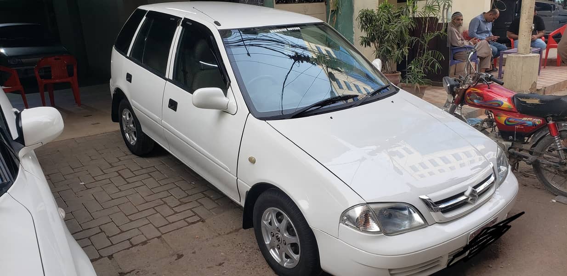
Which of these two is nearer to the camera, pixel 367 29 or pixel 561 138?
pixel 561 138

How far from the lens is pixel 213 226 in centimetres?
389

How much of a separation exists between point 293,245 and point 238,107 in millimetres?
1073

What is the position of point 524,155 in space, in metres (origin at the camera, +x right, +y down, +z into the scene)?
(2.30, 0.17, 4.36)

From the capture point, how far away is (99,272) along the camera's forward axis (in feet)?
10.8

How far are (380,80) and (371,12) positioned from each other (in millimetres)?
3554

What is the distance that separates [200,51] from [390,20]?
415 cm

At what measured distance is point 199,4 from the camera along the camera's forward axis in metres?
4.78

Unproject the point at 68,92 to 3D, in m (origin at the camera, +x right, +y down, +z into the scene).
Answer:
(-4.37, -0.93, 9.28)

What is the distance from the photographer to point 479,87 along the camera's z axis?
15.4 ft

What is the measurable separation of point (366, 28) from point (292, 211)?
5.16 metres

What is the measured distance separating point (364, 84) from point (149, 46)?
2.28 m

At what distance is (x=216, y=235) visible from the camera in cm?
376

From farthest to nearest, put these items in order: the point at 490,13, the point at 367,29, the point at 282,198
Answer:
the point at 490,13 > the point at 367,29 > the point at 282,198

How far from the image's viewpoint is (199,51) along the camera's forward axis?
394 cm

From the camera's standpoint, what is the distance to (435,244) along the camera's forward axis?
8.63ft

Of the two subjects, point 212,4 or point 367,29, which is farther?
point 367,29

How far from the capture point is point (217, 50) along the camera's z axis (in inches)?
146

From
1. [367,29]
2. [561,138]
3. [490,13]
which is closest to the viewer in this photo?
[561,138]

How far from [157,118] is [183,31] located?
0.89 meters

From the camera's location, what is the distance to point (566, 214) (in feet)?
13.1

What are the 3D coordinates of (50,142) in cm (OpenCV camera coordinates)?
(-307, 6, 602)

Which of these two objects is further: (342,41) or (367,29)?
(367,29)
